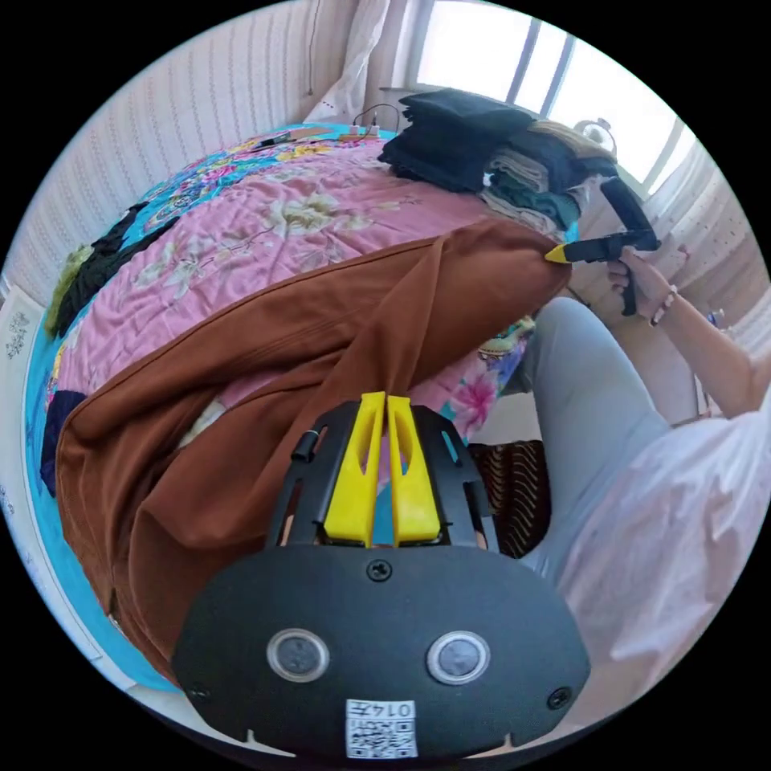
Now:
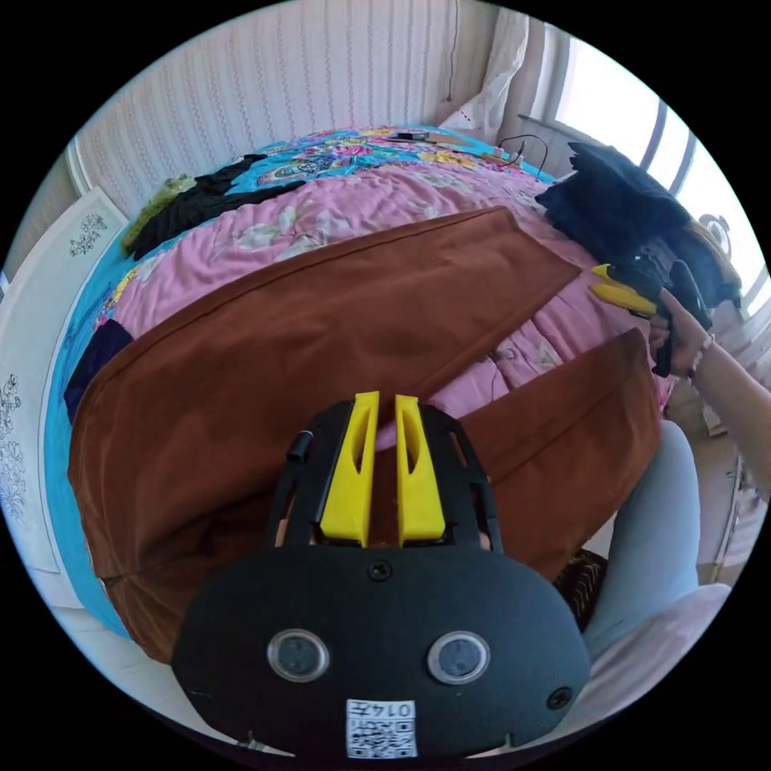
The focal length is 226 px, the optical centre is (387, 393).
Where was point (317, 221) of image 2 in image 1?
[188, 246]
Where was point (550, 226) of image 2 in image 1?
[393, 177]
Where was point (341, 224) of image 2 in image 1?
[207, 241]
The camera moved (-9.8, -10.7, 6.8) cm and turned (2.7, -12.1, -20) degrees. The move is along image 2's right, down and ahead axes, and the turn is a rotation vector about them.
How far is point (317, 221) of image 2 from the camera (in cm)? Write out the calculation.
Same point in image 1: (188, 246)
Lens distortion: too large to triangulate
Estimated depth: about 32.2 cm
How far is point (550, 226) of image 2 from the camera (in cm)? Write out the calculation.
Same point in image 1: (393, 177)
Lens distortion: too large to triangulate
Estimated depth: about 38.6 cm
